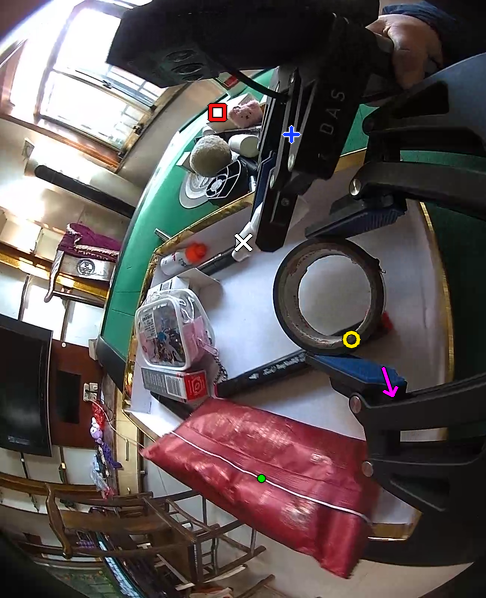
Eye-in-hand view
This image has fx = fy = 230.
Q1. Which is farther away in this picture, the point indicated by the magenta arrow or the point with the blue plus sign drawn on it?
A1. the point with the blue plus sign drawn on it

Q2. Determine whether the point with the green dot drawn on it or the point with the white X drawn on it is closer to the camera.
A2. the point with the green dot drawn on it

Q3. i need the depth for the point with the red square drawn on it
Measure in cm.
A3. 35.0 cm

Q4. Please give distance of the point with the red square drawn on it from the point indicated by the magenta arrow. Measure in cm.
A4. 51.7 cm

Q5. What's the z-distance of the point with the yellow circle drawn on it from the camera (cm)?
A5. 9.6 cm

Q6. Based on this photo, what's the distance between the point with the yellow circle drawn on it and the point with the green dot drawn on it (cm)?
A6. 8.2 cm

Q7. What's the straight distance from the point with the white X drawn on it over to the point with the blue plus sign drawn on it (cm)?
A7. 8.1 cm

